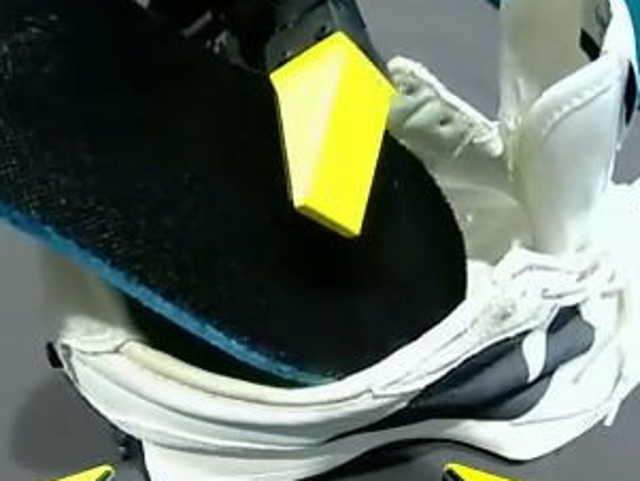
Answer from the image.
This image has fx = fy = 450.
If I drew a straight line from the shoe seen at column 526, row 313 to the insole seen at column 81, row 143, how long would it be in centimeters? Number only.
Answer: 10.4
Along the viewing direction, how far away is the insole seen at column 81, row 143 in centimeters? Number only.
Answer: 6.4
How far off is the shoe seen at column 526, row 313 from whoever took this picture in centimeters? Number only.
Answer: 10.4
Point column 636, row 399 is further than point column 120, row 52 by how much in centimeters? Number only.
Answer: 11.4
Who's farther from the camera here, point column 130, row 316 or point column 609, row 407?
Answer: point column 609, row 407
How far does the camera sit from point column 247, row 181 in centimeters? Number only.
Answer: 8.6
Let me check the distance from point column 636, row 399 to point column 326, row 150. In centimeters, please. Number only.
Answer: 21.9
